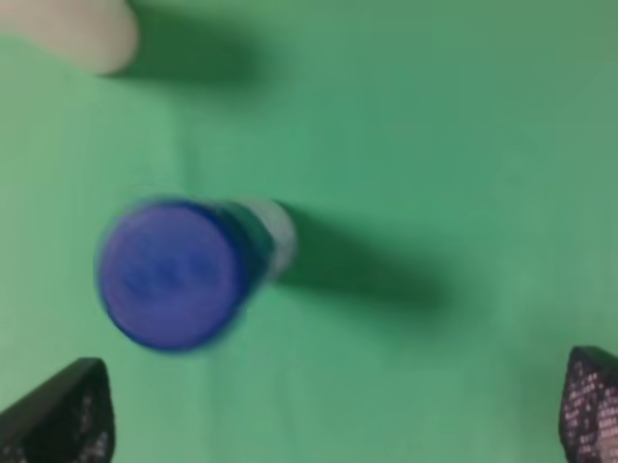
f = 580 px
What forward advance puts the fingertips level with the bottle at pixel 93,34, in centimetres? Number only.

22.0

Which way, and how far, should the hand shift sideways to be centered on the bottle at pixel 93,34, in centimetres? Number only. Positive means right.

-11.3

